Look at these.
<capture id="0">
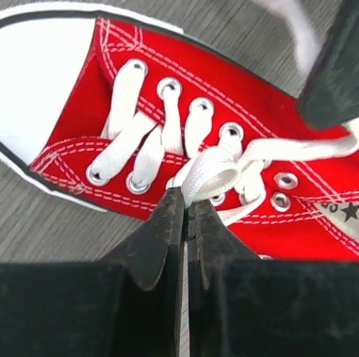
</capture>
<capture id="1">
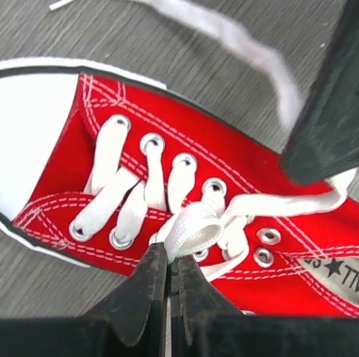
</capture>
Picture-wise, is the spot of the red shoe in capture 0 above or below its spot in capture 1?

above

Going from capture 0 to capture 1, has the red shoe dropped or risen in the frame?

dropped

